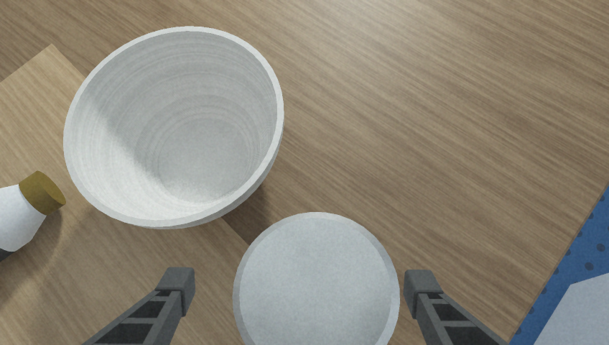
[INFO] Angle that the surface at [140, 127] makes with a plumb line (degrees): 35 deg
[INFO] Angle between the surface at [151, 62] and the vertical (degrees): 19 deg
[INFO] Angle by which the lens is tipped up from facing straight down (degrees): 22 deg
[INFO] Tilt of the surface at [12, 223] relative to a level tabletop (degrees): 55 deg
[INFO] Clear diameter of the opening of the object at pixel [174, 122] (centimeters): 13 cm
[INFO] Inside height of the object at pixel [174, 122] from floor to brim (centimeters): 7 cm
